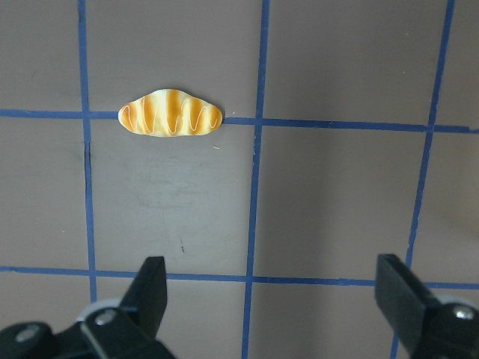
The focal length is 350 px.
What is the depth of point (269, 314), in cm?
54.2
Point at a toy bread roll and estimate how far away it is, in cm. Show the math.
Position in the image: (171, 112)
Opposite edges: (118, 112), (221, 112)
Size in pixels = 221 - 118 = 103 px
Physical size ≈ 13.2 cm
Depth = focal length · physical size / size in pixels = 350 · 13.2 / 103 = 44.9 cm
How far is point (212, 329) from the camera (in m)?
0.549
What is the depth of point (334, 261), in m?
0.523
